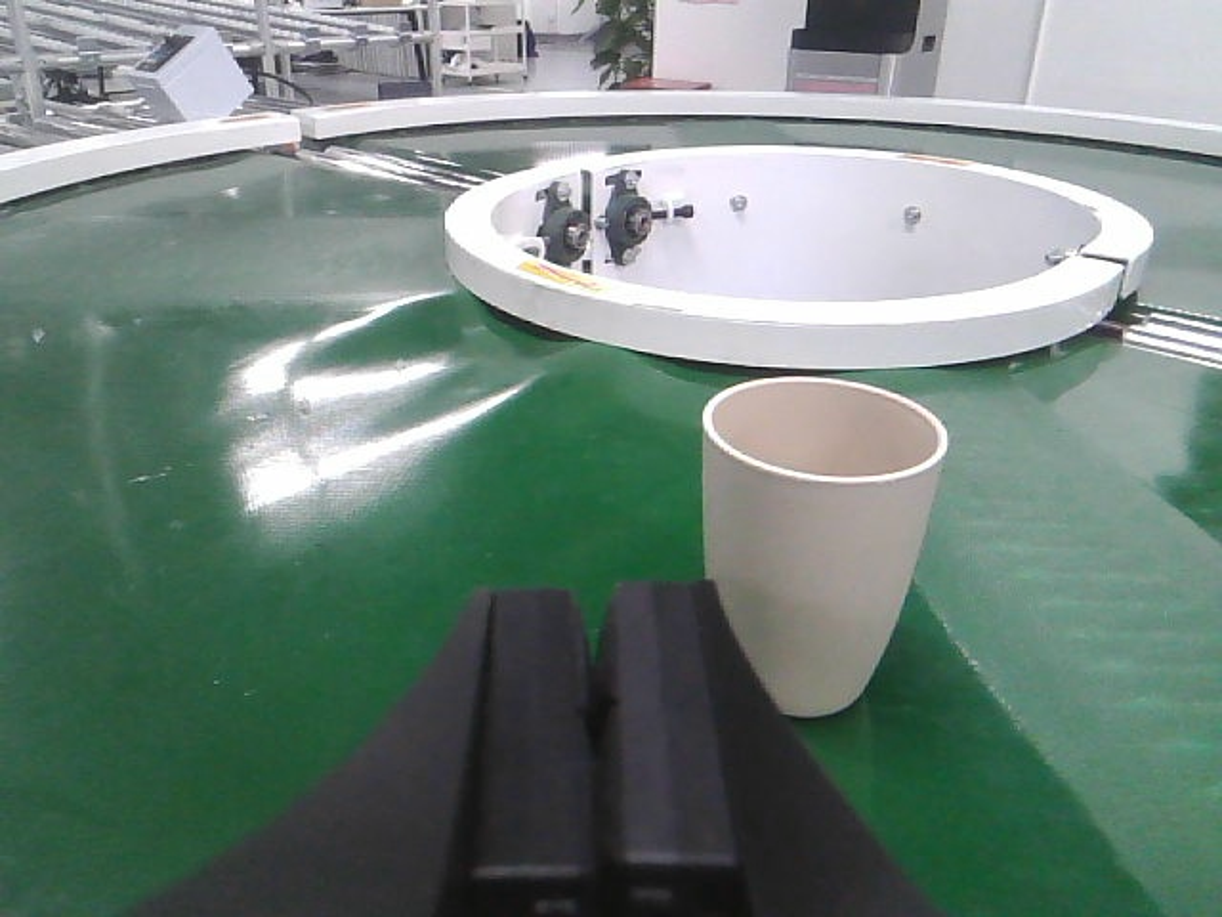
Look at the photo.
Looking at this picture, how long is the cream cup? Give it in m.
Answer:
0.117 meters
Tell which is farther away: the cream cup or the dark green conveyor.
Answer:
The dark green conveyor
Tell me the width of the cream cup in the real world. Give it in m.
Answer:
0.069 meters
need distance the cream cup to the dark green conveyor
Give it in m.
Answer:
0.305 meters
